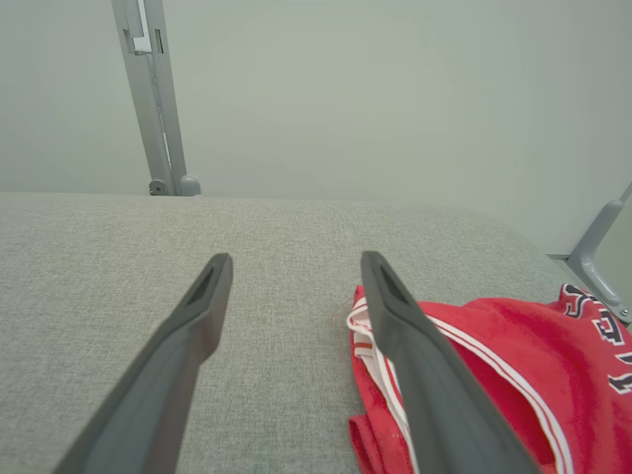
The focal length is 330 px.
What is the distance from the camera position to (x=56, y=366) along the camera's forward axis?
17.2 cm

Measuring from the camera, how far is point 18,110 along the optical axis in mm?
523

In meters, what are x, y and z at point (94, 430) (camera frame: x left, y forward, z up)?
(0.039, 0.053, -0.034)

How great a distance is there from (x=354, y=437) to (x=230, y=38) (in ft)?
1.878

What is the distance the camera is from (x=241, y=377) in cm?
18.6

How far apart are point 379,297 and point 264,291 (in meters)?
0.166

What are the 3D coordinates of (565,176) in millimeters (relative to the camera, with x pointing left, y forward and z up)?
(-522, 715, 128)

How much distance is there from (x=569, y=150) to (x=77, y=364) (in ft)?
2.805

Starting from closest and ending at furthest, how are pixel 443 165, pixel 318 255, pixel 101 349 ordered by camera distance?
pixel 101 349 → pixel 318 255 → pixel 443 165

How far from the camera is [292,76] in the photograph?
0.556 metres

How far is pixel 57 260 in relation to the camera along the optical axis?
239 mm

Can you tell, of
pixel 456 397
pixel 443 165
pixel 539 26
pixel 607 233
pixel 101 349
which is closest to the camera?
pixel 456 397

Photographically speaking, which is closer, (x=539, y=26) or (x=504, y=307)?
(x=504, y=307)

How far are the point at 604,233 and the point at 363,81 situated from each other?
26.66 inches

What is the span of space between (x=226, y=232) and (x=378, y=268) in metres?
0.227

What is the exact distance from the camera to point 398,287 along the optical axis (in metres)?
0.090

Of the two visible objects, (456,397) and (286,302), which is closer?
(456,397)

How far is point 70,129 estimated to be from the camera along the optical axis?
0.554 m

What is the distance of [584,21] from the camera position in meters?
0.542

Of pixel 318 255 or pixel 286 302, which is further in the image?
pixel 318 255

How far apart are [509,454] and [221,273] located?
0.075 meters

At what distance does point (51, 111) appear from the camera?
0.531 metres

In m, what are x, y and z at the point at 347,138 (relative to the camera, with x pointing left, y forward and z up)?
(-0.060, 0.631, 0.190)
